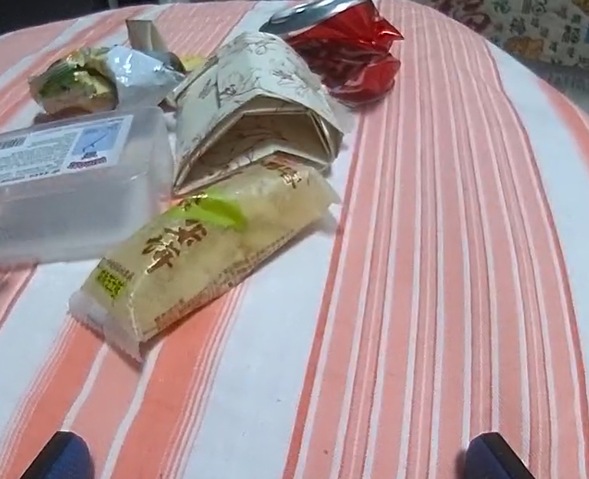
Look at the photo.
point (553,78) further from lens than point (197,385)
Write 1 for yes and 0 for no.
1

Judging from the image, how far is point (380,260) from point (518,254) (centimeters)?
4.9 cm

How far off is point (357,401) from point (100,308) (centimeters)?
7.9 cm

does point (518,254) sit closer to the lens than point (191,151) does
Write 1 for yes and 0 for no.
1

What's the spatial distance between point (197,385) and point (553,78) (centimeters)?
98.2 cm

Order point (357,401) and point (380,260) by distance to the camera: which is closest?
Point (357,401)

